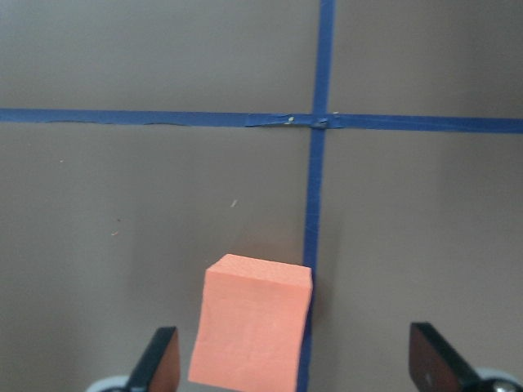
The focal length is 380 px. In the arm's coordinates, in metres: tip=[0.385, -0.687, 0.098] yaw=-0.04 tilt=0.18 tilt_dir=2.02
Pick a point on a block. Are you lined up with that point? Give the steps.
Block: pixel (292, 348)
Going straight down, the gripper lands at: (293, 310)
Offset right in the image ≈ -0.001 m
Offset up in the image ≈ -0.021 m
Image right, in the arm's axes = (cos(yaw), sin(yaw)) = (cos(-0.04), sin(-0.04)) = (0.999, -0.040)
Image up, in the arm's axes = (-sin(yaw), cos(yaw)) = (0.040, 0.999)
Move = offset right × image right + offset up × image up = -0.001 × (0.999, -0.040) + (-0.021) × (0.040, 0.999) = (-0.002, -0.021) m
New position = tip + move = (0.385, -0.687) + (-0.002, -0.021) = (0.383, -0.708) m
Length of the move = √((-0.002)² + (-0.021)²) = 0.021 m
Lined up (within 0.02 m)? 0.021 ≥ 0.02, so no
